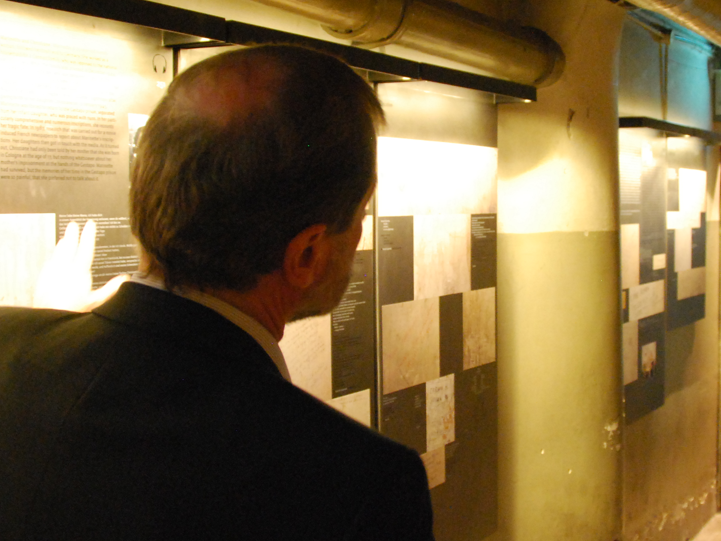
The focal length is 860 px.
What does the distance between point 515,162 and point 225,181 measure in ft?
7.65

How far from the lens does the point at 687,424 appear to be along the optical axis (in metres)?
4.84

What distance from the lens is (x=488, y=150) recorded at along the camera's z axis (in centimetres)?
290

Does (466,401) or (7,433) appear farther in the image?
(466,401)

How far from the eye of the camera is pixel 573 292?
3.15 metres

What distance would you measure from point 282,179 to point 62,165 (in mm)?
989

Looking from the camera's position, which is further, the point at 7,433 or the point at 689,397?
the point at 689,397

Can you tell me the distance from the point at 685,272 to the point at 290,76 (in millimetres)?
4252

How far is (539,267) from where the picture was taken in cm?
310

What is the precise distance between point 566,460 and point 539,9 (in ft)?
5.52

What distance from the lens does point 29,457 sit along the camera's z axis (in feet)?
2.88

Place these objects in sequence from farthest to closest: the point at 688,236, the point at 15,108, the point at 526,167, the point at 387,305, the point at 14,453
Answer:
the point at 688,236
the point at 526,167
the point at 387,305
the point at 15,108
the point at 14,453

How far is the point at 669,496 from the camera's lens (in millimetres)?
4601

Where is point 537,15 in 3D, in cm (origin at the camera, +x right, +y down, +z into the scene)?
(65, -93, 308)

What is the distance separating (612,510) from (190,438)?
9.51 feet

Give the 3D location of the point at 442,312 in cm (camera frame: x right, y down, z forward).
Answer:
(26, 13, 274)

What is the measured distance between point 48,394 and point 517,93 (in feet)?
7.18

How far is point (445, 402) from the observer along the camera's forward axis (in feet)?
9.14

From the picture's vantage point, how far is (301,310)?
3.28 ft

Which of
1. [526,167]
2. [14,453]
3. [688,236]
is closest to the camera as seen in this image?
[14,453]

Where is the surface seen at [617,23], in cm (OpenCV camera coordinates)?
(100, -96, 326)

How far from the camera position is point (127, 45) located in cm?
184

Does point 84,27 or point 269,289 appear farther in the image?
point 84,27
